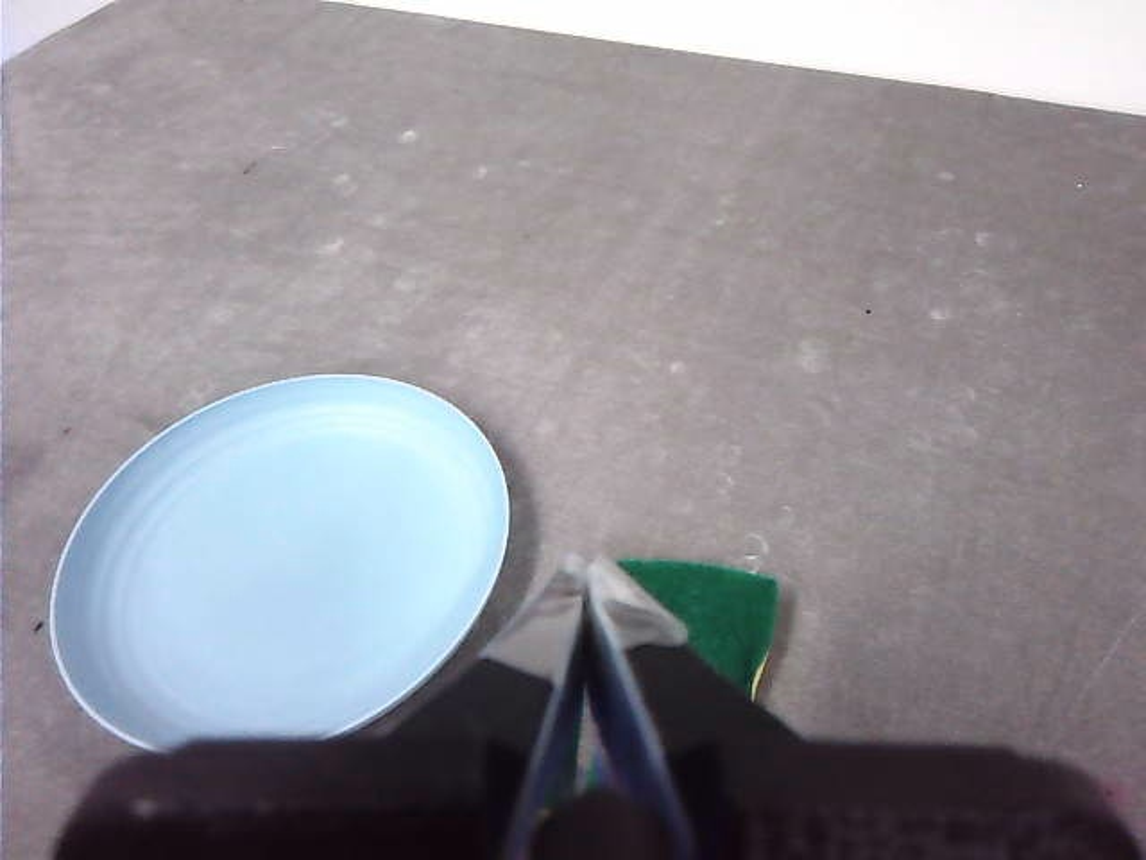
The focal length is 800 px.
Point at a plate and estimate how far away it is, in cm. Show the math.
Pixel: (278, 558)
Endpoints: (53, 576), (507, 540)
Size in pixels = √((507 - 53)² + (576 - 540)²) = 455 px
Actual size ≈ 19.3 cm
Distance = focal length × actual size / size in pixels = 800 × 19.3 / 455 = 33.9 cm
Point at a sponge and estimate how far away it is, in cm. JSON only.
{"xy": [715, 615], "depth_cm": 31.7}
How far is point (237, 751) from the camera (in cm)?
5.7
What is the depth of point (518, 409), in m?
0.434
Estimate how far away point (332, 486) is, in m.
0.397
